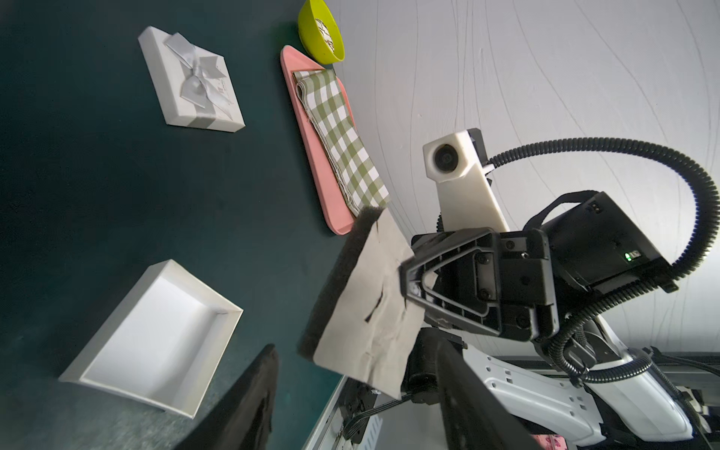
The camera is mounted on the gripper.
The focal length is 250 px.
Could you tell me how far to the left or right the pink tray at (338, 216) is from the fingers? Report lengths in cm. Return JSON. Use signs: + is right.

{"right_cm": -3}

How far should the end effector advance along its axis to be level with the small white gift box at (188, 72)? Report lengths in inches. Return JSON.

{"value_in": 8}

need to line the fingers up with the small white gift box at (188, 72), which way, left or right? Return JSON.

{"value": "left"}

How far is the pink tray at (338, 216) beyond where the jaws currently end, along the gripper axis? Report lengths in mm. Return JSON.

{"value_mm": 336}

